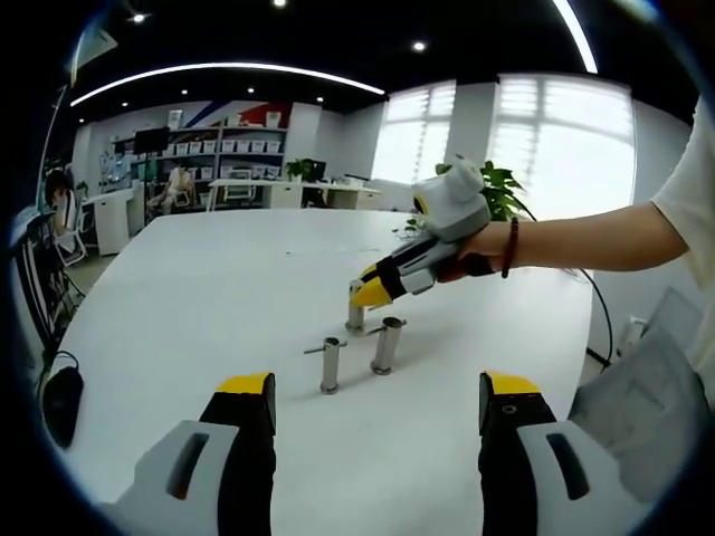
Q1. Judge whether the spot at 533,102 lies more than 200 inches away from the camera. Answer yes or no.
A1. no

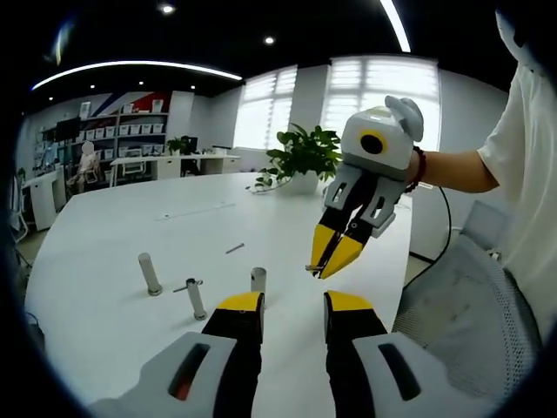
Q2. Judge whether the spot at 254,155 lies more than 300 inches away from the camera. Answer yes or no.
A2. no

